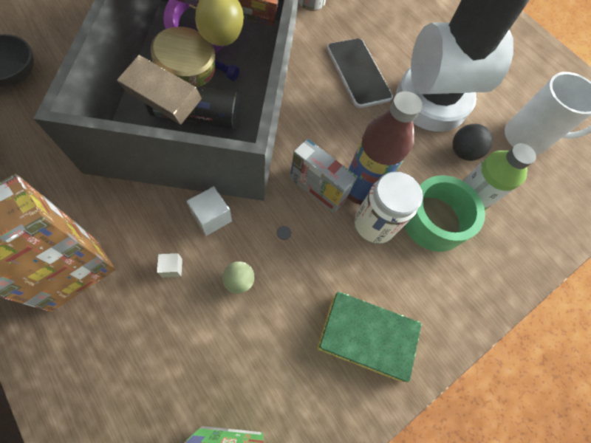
What's the camera's distance to the bolt at (229, 71) in cm? 57.2
Depth of the surface at (414, 258) from the viewer in cm? 50.5
Give me the depth of the coin at (284, 232). Report lengths in cm. 49.9
I want to know how far the box at (159, 89) is from the camera. Report lengths in cm. 45.3
